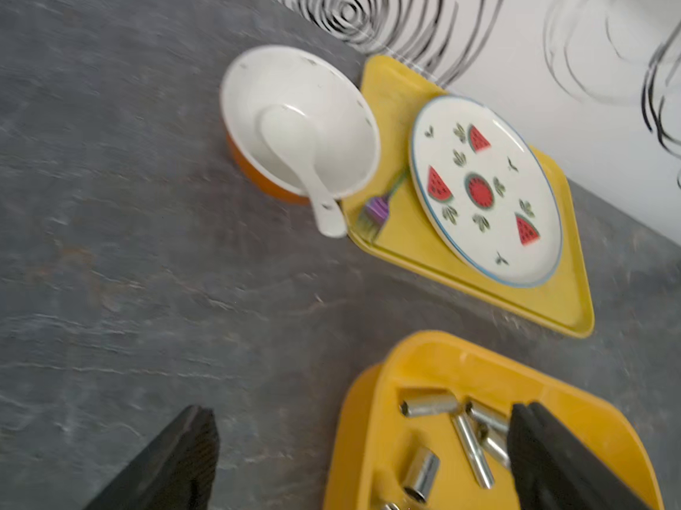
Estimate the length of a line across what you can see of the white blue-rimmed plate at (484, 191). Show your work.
Physical size: about 20.4 cm
Edge pixels: (432, 100), (537, 285)
Size in the image = sqrt((537 - 432)^2 + (285 - 100)^2) = 213 px
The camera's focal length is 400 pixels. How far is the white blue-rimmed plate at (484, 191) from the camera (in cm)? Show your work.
Depth = focal length * physical size / size in the image = 400 * 20.4 / 213 = 38.3 cm
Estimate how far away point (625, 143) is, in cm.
53.1
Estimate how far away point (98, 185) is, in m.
0.24
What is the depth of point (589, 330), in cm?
40.5
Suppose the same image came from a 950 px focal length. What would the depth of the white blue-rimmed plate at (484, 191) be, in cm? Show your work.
Depth = focal length * physical size / size in the image = 950 * 20.4 / 213 = 91.0 cm
